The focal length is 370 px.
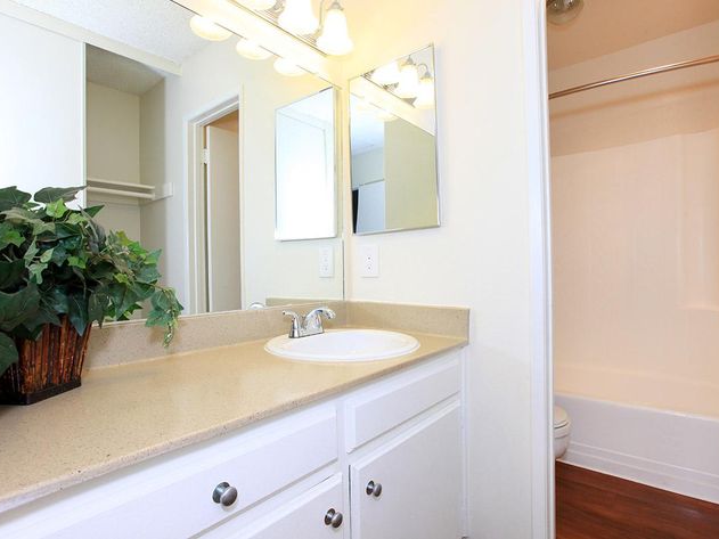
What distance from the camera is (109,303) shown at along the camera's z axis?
2.49 ft

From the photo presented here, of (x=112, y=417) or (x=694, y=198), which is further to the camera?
(x=694, y=198)

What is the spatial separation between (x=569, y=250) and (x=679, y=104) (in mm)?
1005

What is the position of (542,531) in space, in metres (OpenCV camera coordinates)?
(0.57, 0.81, 1.14)

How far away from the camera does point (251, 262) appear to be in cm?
139

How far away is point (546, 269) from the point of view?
1.14 m

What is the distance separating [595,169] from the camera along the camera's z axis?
7.88 feet

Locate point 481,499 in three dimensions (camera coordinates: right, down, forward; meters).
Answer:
(0.42, 0.79, 1.26)

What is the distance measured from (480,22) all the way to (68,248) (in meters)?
1.37

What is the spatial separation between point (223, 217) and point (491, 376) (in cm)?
108

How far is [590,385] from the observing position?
233cm

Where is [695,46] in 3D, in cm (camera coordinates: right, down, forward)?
(189, -125, 205)

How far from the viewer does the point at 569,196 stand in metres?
2.51

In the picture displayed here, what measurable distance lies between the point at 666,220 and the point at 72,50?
9.31 ft

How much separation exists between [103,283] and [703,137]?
285 cm

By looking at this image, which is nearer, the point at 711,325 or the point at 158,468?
the point at 158,468

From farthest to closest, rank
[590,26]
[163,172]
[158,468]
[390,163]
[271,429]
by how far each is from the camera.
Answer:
[590,26]
[390,163]
[163,172]
[271,429]
[158,468]

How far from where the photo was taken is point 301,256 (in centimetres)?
157

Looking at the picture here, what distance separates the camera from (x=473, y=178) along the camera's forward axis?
1.29 metres

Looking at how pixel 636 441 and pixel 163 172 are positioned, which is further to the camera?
pixel 636 441

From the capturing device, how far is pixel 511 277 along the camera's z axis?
120cm

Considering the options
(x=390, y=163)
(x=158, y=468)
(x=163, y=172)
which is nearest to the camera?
(x=158, y=468)

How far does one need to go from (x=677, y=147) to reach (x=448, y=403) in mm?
2138
